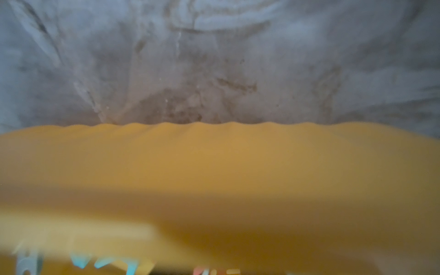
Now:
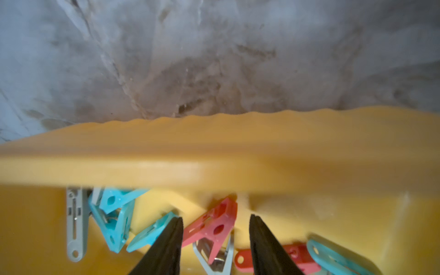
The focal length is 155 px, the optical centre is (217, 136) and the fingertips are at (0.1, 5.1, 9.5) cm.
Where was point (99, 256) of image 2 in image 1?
out of view
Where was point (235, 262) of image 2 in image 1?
out of view
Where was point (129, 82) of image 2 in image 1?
[106, 110]
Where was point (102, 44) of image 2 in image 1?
[74, 71]
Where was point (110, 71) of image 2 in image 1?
[84, 99]
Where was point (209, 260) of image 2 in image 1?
out of view
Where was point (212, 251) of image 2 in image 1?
out of view
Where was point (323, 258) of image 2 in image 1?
out of view
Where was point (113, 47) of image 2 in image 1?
[86, 75]
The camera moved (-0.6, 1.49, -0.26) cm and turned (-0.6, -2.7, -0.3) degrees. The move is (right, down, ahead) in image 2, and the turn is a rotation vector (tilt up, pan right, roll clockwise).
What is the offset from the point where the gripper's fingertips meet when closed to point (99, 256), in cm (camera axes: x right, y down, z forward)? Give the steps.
In image 1: out of view, so can't triangulate
Depth ≈ 13.1 cm
Right of the camera ≈ -10.0 cm
Down from the camera ≈ 9.5 cm
From the fingertips = (right, down, depth) - fingertips = (-10.0, 9.5, 13.1) - (0.1, 5.1, 9.5) = (-10.1, 4.4, 3.6) cm
Would the fingertips close on that exact spot? no
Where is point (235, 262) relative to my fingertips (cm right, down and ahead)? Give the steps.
In image 1: out of view, so can't triangulate
Depth ≈ 11.9 cm
Right of the camera ≈ 1.4 cm
Down from the camera ≈ 9.0 cm
From the fingertips = (right, down, depth) - fingertips = (1.4, 9.0, 11.9) - (0.1, 5.1, 9.5) = (1.3, 3.9, 2.4) cm
Would the fingertips close on that exact spot? no
